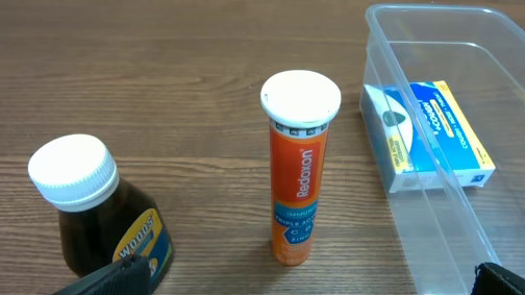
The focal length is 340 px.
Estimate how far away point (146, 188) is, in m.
0.269
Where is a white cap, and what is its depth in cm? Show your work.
Pixel: (72, 169)
Edges: (54, 140), (94, 206)
Size in the image = √((94 − 54)² + (206 − 140)²) = 77 px
Real size ≈ 3.4 cm
Depth = focal length × real size / size in the image = 340 × 3.4 / 77 = 15.0 cm
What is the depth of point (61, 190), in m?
0.135
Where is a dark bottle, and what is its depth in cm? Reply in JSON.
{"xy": [111, 222], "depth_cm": 15.9}
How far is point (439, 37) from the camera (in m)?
0.320
